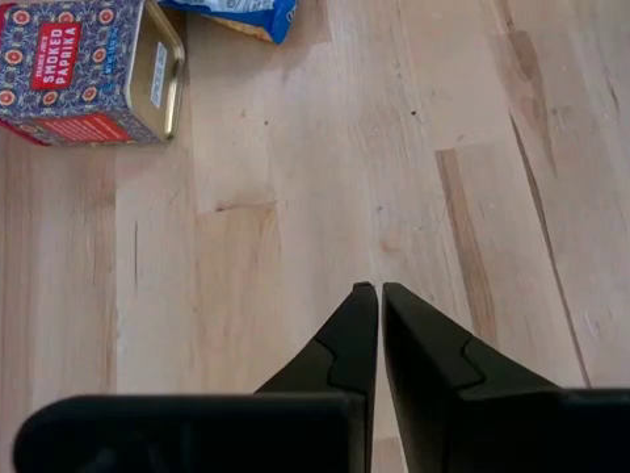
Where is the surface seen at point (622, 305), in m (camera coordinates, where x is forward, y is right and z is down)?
(0.190, 0.145, 0.032)

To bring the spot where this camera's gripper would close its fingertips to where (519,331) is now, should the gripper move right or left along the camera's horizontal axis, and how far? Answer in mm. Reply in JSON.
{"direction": "right", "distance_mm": 78}

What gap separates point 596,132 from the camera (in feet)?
0.694

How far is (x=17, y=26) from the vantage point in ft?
0.742

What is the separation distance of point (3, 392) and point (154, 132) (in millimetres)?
153

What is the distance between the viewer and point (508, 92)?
0.737ft

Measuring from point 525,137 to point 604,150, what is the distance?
40mm

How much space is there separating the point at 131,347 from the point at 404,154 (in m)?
0.172

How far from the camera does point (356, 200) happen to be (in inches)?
8.78

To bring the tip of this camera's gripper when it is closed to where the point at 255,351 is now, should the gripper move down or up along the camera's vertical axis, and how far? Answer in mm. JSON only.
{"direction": "down", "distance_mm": 39}

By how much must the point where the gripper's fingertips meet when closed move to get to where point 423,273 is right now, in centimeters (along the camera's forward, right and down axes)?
(10.0, 3.5, 0.1)

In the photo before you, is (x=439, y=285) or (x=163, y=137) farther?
(x=163, y=137)

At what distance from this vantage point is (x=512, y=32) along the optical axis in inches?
9.17

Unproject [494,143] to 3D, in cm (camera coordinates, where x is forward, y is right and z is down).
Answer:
(21.9, 9.5, -4.9)

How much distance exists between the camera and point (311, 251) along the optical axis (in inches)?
8.66

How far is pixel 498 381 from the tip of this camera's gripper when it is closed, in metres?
0.049

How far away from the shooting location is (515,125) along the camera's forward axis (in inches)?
8.64

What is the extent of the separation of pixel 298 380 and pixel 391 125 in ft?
0.628

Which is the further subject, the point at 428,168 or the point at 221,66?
the point at 221,66

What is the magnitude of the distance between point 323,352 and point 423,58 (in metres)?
0.214

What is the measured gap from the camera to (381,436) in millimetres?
194

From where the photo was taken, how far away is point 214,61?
0.258m

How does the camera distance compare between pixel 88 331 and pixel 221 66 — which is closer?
pixel 88 331

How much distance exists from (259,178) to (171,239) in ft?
0.187

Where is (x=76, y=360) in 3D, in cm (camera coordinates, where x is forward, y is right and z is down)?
(22.6, -12.1, 6.3)
